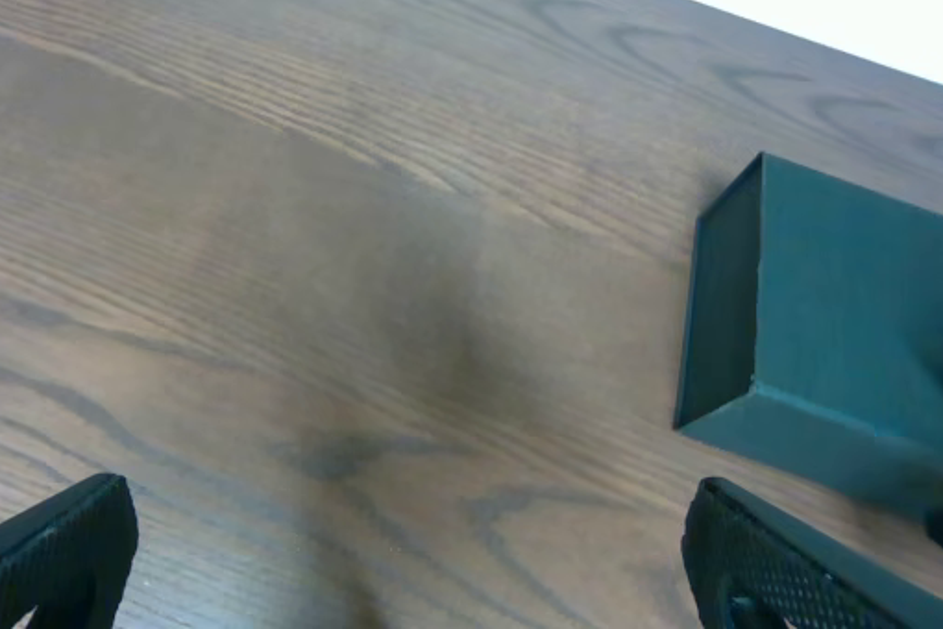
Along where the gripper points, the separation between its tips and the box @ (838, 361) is 21 cm.
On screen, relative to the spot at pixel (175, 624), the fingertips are higher.
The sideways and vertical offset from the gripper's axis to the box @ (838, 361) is 24 cm to the right and 10 cm down.
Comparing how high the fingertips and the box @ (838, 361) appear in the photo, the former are lower.
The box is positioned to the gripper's right.
